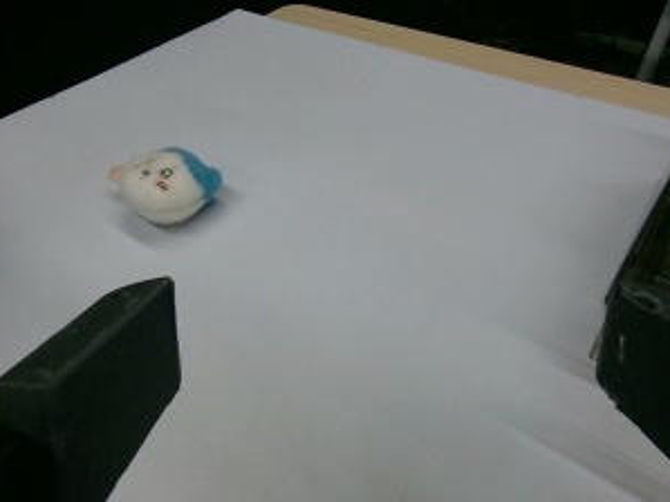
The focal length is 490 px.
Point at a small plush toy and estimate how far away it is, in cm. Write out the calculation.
Location: (169, 184)
Edges: (129, 204), (200, 162)
Apparent span = √((200 − 129)² + (204 − 162)²) = 82 px
Physical span ≈ 5.1 cm
Depth = focal length × physical span ÷ apparent span = 490 × 5.1 ÷ 82 = 30.5 cm
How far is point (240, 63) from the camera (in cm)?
47.5
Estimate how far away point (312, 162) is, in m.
0.357
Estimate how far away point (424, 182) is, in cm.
33.5
